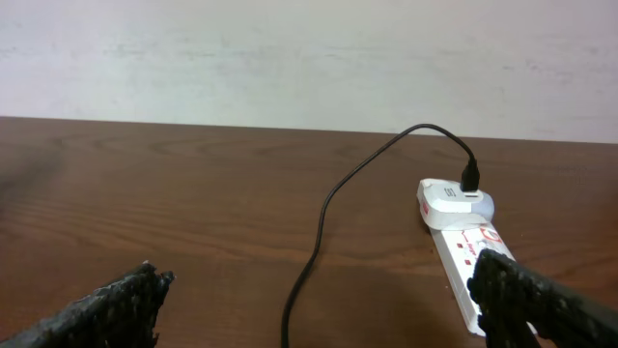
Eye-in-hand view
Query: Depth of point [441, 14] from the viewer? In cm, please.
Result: 50.5 cm
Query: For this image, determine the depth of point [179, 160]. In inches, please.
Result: 20.4 in
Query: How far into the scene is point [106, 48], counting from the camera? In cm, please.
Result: 59.0 cm
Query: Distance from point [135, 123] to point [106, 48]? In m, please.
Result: 0.149 m
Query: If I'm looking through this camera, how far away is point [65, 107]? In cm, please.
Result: 66.7 cm
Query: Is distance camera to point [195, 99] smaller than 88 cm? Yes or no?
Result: yes
